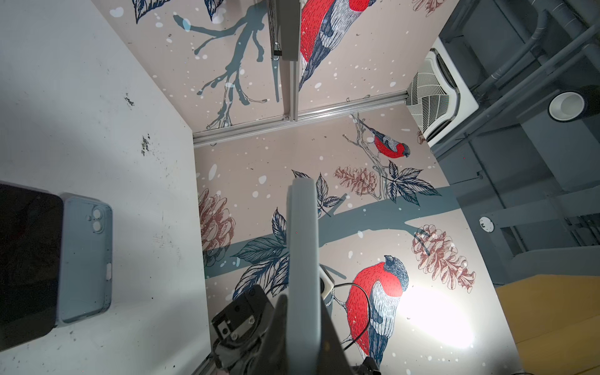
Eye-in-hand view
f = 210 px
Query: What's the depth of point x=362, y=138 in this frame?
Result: 0.894 m.
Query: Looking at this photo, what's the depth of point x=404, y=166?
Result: 0.844 m.
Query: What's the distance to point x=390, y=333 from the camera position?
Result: 0.678 m.
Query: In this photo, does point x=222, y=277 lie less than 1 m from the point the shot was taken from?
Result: Yep.
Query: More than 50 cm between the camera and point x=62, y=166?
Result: Nope.
